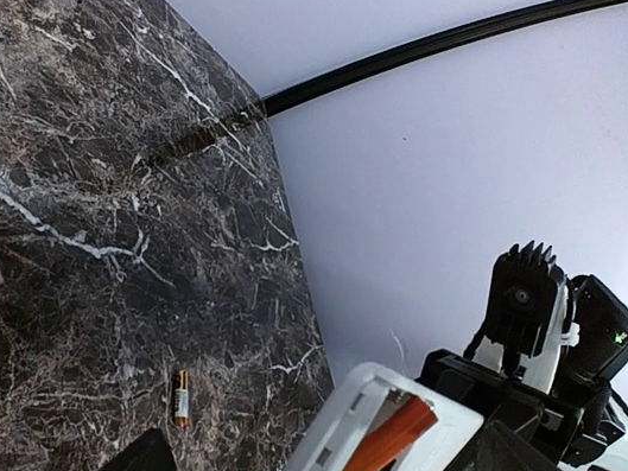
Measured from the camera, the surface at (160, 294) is 31 centimeters away.
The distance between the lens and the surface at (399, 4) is 63 centimeters.
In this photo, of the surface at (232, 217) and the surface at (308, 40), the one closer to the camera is the surface at (232, 217).
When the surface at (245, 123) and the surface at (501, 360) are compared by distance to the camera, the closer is the surface at (501, 360).
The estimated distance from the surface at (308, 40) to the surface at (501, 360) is 64 centimeters.
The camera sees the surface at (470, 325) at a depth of 64 centimeters.
